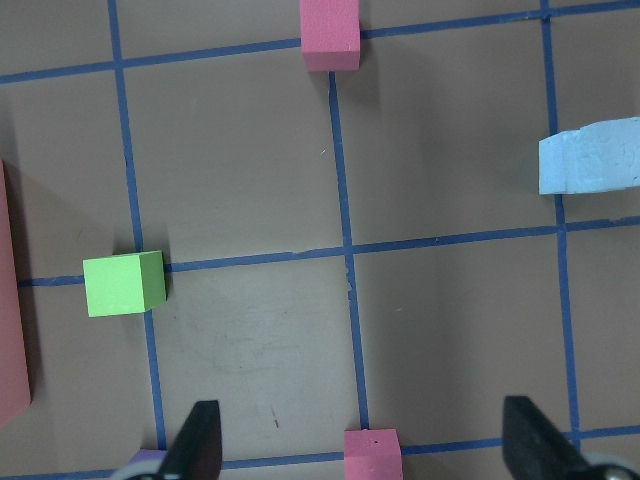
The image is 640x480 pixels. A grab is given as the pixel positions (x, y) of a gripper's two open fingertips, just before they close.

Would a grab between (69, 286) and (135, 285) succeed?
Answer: No

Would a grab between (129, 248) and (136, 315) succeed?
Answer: Yes

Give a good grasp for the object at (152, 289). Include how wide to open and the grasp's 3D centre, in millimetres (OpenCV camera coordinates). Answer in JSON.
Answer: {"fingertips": [[126, 248], [133, 315]], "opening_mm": 74, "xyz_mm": [-211, 44, 509]}

